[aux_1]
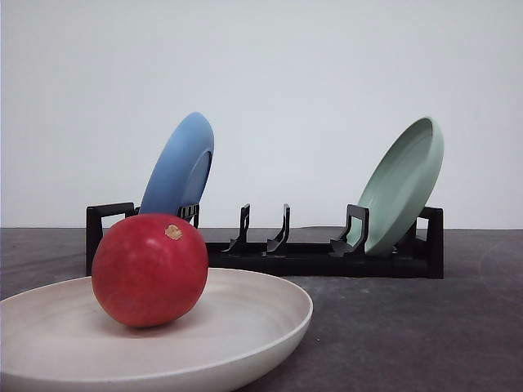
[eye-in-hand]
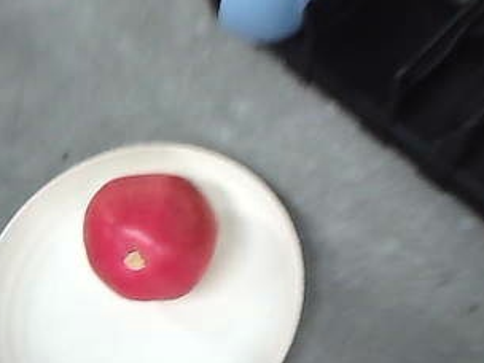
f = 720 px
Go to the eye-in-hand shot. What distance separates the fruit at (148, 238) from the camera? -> 392 mm
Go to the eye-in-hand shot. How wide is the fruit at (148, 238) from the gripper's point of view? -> 74 mm
